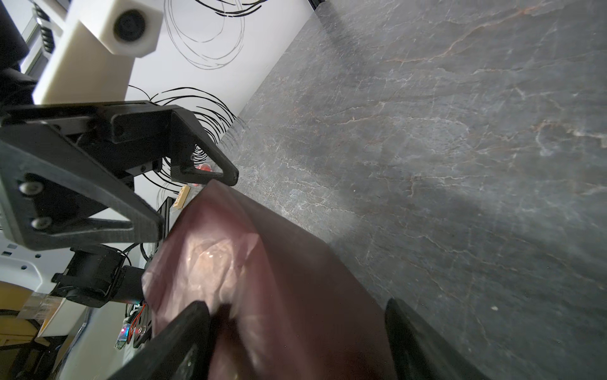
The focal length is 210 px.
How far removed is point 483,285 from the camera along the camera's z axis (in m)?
0.138

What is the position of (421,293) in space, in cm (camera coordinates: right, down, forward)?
(9.2, 7.2, 15.7)

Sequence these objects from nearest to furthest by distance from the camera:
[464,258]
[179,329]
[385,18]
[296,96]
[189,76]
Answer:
[179,329], [464,258], [385,18], [296,96], [189,76]

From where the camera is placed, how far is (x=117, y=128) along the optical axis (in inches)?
5.88

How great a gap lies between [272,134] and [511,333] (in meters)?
0.392

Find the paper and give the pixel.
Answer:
(279, 296)

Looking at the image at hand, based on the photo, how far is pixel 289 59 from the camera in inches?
21.65

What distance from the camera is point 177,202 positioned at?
0.583 m

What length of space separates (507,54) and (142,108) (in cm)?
32.2

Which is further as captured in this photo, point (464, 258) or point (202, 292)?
point (464, 258)

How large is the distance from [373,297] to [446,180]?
0.111 m

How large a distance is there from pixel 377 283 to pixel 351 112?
0.214 metres

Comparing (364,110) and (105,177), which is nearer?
(105,177)

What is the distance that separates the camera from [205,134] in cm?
19.0

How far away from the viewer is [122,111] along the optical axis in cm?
15.1

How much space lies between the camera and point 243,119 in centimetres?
57.1

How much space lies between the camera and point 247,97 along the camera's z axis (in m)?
0.665

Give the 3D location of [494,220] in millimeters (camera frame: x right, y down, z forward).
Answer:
(139, 20, 149)
